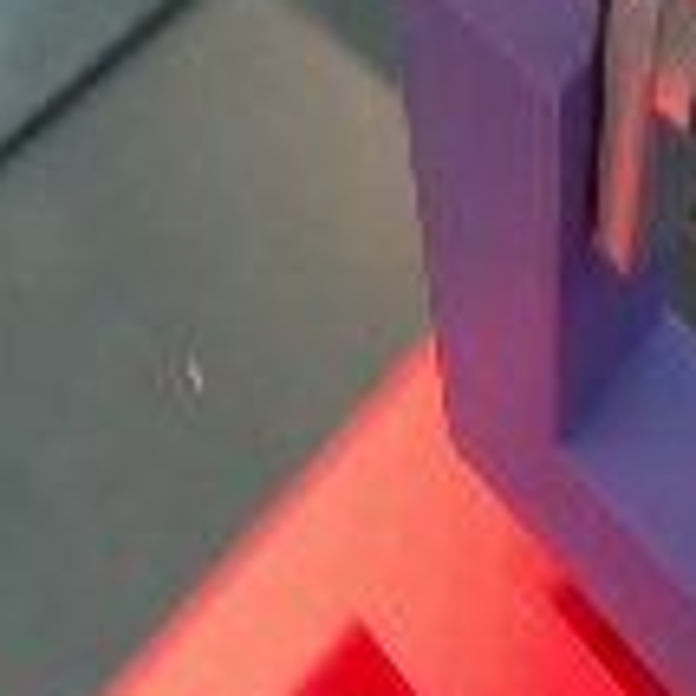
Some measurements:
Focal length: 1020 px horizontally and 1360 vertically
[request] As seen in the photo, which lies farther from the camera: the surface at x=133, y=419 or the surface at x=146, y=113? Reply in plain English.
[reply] Of the surface at x=133, y=419 and the surface at x=146, y=113, the one sitting further away is the surface at x=146, y=113.
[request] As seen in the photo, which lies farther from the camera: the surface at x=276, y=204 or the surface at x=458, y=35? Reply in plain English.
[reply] Of the surface at x=276, y=204 and the surface at x=458, y=35, the one sitting further away is the surface at x=276, y=204.
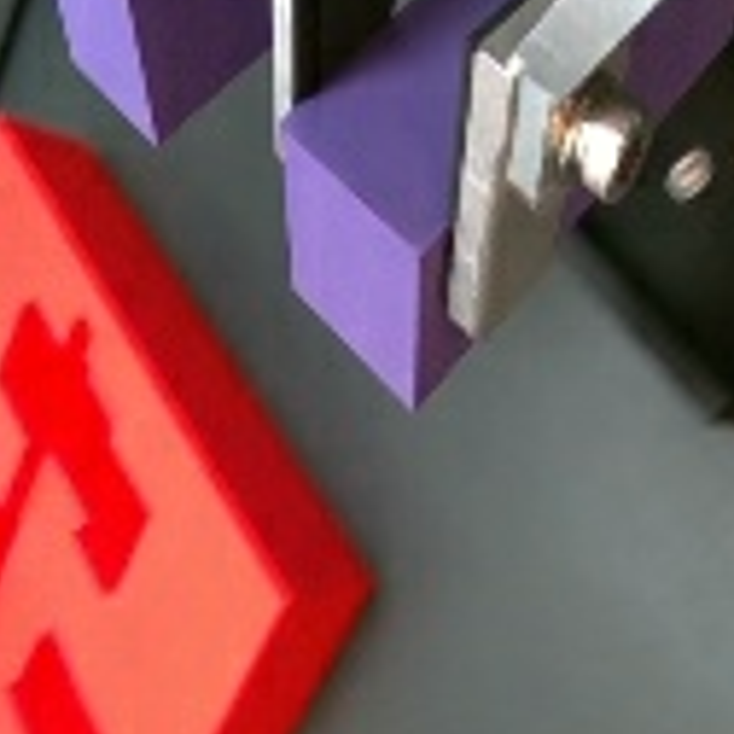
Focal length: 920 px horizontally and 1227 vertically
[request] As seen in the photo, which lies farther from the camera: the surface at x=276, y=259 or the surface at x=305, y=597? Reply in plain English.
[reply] Of the surface at x=276, y=259 and the surface at x=305, y=597, the one sitting further away is the surface at x=276, y=259.
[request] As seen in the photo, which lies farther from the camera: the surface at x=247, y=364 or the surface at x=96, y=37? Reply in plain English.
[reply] Of the surface at x=247, y=364 and the surface at x=96, y=37, the one sitting further away is the surface at x=247, y=364.
